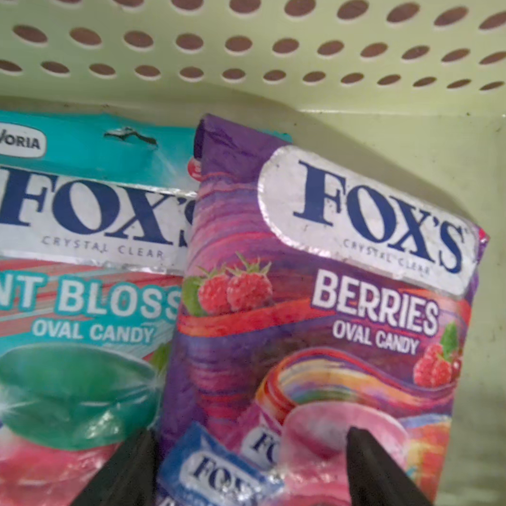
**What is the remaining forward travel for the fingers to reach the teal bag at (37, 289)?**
The teal bag at (37, 289): 2.1 cm.

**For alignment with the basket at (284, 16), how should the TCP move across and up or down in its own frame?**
It's 1.0 cm right and 10.1 cm up in the gripper's frame.

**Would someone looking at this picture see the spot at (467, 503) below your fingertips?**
Yep.

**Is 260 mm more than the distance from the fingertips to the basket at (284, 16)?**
yep

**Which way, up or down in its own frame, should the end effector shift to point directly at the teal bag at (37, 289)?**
Go up.

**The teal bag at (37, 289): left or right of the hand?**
I'd say left.

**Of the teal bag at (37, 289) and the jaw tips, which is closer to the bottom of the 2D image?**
The jaw tips are closer to the bottom edge than the teal bag at (37, 289).

